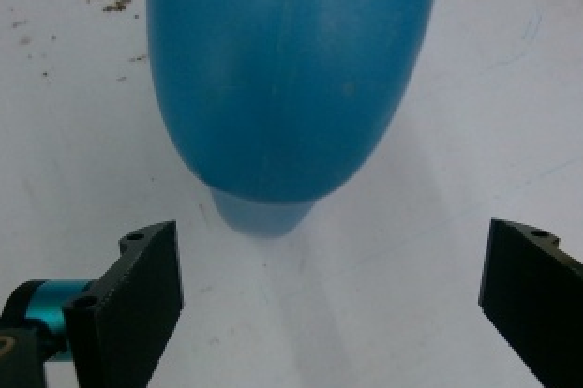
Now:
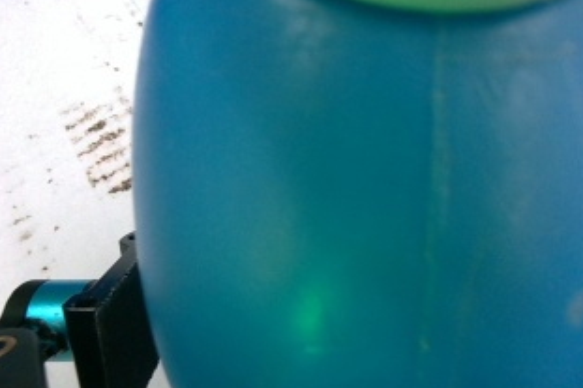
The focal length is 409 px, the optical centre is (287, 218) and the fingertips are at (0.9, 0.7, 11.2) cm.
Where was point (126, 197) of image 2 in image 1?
[120, 19]
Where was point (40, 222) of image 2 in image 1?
[37, 27]
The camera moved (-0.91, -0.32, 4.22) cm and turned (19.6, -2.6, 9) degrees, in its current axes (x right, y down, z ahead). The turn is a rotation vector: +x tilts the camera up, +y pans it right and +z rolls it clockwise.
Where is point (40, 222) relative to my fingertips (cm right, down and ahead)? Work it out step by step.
Match in image 1: (37, 27)
Lens distortion: small
Without the rotation = (37, 27) rotated by (-19.6, 2.6, -9) degrees = (66, 216)
Shift in x = 66 - 40 = 26 px
Pixels from centre = 66 - 287 = -221 px
Depth = (focal length × move right - pixels from centre × move ahead) / shift = (409 × (-0.91) - (-221) × 4.22) / 26 = (-372.19 - (-932.62)) / 26 = 560.43 / 26 = 21.6 cm
Right of the camera ≈ -13.2 cm
Down from the camera ≈ 0.2 cm
Offset = (right, down, depth) - fingertips = (-13.2, 0.2, 21.6) - (0.9, 0.7, 11.2) = (-14.1, -0.5, 10.4) cm
Between the fingers? no
